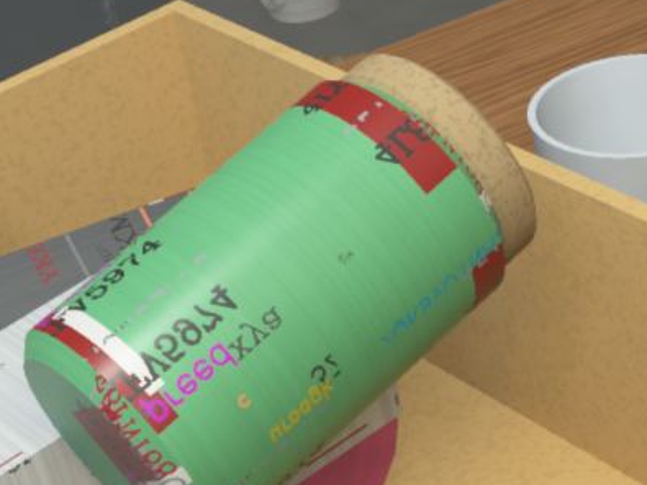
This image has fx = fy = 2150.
Less than 30cm between the lens and the jar at (x=280, y=299)?
Answer:
No
Less than 30cm between the lens and point (x=239, y=397)?
Answer:
No
Less than 50cm between the lens and point (x=308, y=118)?
Answer:
No
Less than 50cm between the lens and point (x=81, y=179)?
Answer:
No
Less than 40cm between the lens and point (x=461, y=371)?
Answer:
No
Less than 98cm between the lens and point (x=226, y=185)?
Answer:
Yes
